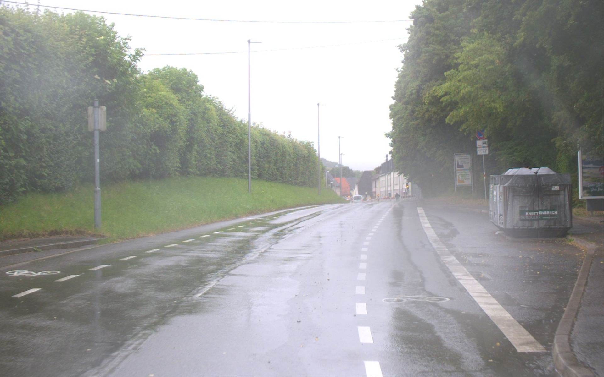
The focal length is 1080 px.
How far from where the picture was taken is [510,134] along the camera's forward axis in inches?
1948

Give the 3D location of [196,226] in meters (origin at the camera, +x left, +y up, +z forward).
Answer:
(3.03, -1.21, 31.54)

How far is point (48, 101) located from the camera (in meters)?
25.2

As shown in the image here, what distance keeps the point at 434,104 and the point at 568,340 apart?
145 feet

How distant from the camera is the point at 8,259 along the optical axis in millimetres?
18227

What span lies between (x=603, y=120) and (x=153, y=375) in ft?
80.2

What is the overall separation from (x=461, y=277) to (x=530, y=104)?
23.7 meters

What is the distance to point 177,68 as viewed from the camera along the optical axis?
43.7 meters

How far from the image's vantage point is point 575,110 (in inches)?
1336

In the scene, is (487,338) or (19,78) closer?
(487,338)

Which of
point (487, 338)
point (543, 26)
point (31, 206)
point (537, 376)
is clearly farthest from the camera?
point (31, 206)

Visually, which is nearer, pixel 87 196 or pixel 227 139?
pixel 87 196

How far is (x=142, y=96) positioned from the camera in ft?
103

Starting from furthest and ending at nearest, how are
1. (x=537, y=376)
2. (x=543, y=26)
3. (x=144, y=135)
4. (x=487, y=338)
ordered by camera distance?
(x=144, y=135)
(x=543, y=26)
(x=487, y=338)
(x=537, y=376)

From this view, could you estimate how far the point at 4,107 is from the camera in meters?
22.9

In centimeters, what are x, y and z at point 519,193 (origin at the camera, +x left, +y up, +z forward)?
(-492, -21, 2416)

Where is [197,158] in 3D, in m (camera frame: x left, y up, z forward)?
(4.20, 1.06, 43.97)

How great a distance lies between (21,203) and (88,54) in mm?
6002

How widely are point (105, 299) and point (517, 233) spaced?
989 cm

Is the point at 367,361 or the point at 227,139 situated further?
the point at 227,139

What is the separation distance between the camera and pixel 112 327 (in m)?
26.3

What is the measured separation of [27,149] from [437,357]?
679 inches

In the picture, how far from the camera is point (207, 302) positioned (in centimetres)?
1252
